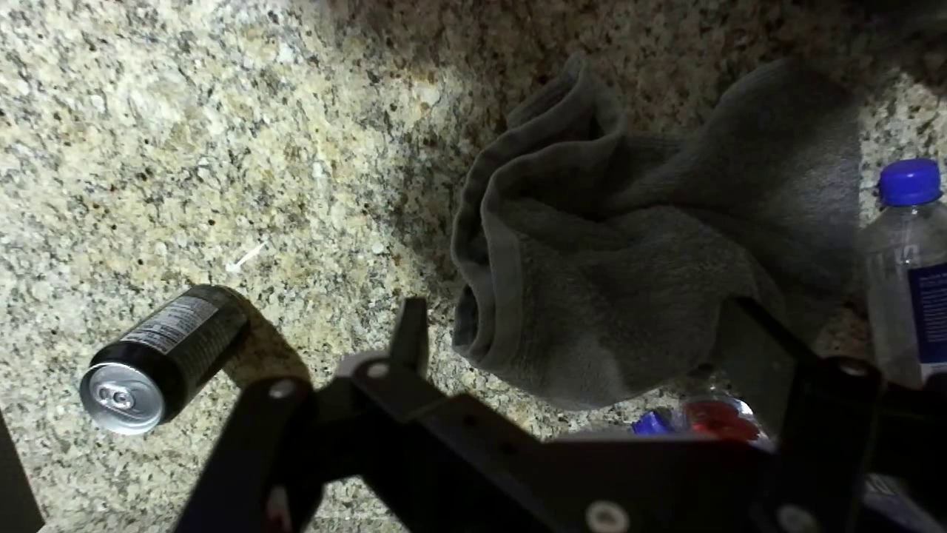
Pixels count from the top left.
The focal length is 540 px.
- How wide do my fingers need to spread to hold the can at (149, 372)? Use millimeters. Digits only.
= 64
